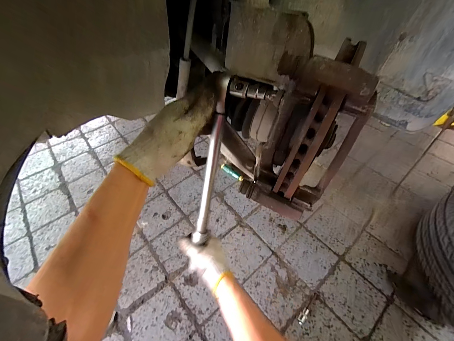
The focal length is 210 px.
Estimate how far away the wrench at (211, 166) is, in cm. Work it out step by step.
Opposite edges: (265, 88), (192, 242)
Real size across the view ≈ 34.1 cm
Apparent size = √((265 − 192)² + (242 − 88)²) = 170 px
Depth = focal length × real size ÷ apparent size = 210 × 34.1 ÷ 170 = 42.1 cm
